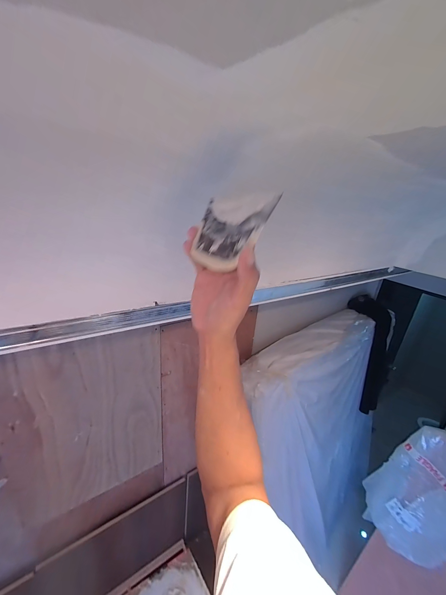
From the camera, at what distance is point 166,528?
162.9 cm

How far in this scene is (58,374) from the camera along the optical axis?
2.845 feet

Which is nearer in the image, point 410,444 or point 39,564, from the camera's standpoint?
point 39,564

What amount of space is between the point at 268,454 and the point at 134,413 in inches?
25.56

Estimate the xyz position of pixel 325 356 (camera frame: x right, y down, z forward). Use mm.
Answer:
(555, 316, 1317)

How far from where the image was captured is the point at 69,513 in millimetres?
1124

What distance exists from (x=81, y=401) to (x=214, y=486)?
85.1 centimetres

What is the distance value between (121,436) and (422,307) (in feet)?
8.778

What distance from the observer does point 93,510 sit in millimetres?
1204

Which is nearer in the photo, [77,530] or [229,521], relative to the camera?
[229,521]

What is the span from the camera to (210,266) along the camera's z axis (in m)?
0.312

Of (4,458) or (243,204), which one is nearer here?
(243,204)

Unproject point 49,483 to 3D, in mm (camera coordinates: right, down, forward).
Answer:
(-728, 780, 1025)

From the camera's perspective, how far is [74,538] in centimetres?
117.9

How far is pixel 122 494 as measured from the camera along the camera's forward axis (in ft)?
4.240

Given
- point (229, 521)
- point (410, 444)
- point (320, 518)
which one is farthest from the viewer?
point (320, 518)

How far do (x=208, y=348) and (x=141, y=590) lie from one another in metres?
2.090

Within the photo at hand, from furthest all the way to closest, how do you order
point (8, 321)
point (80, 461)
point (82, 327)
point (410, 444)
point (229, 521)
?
point (410, 444) → point (80, 461) → point (82, 327) → point (8, 321) → point (229, 521)

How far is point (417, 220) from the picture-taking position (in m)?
1.080

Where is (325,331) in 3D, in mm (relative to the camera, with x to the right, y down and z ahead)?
(665, 221, 1587)

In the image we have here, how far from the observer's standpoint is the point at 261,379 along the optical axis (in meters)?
1.096

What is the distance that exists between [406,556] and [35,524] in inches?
73.72

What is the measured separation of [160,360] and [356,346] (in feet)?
3.958
